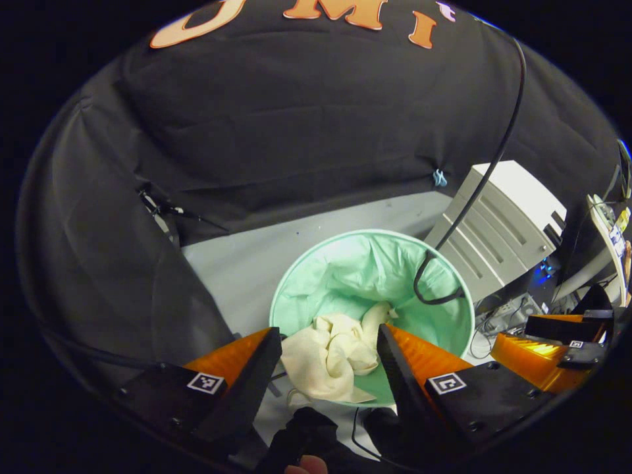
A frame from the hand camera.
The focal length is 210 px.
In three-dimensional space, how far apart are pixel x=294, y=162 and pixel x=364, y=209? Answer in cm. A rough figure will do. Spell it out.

Fifty-two centimetres.

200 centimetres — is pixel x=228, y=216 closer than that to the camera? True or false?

True.

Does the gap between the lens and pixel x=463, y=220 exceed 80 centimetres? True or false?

False.

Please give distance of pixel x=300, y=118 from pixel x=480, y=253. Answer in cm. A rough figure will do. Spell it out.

Eighty-one centimetres.

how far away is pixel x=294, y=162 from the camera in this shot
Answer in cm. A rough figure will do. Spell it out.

Seventy-nine centimetres.

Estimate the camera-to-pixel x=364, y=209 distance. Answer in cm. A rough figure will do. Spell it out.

One hundred thirteen centimetres.

